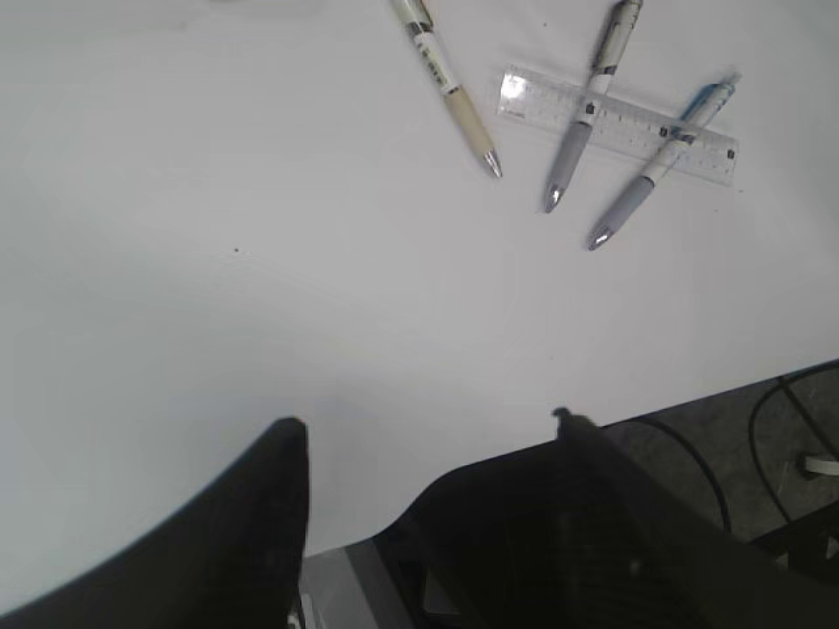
Teleop question: on the wrist feed, do I drive up or down to aim at the ruler at [534, 98]?
1. down 2. up
2.
The pen at [441, 71] relative to the end effector axis, up/down, as seen from the wrist camera?
1. 59 millimeters up 2. 59 millimeters down
1.
Measure the sideways offset of the pen at [441, 71] from the jaws.
7 millimeters to the right
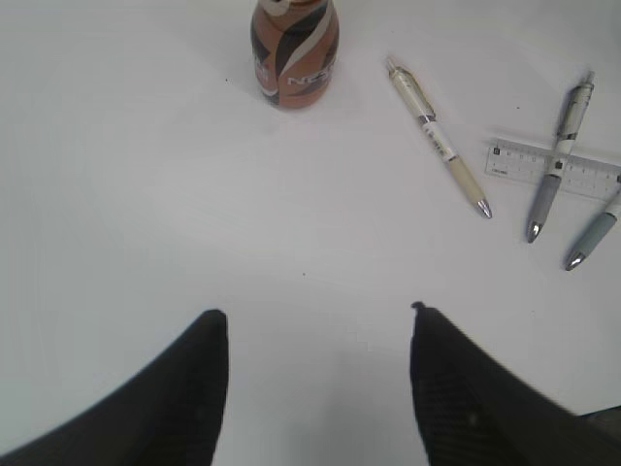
Teleop question: on the wrist feed, do I drive up or down to aim at the pen at [402, 77]?
1. down 2. up
2.
The bottle at [294, 31] relative to the end effector axis, up/down, as seen from the wrist camera?
1. 74 millimeters down 2. 74 millimeters up
2.
Measure the sideways offset of the bottle at [294, 31] from the jaws.
13 millimeters to the left
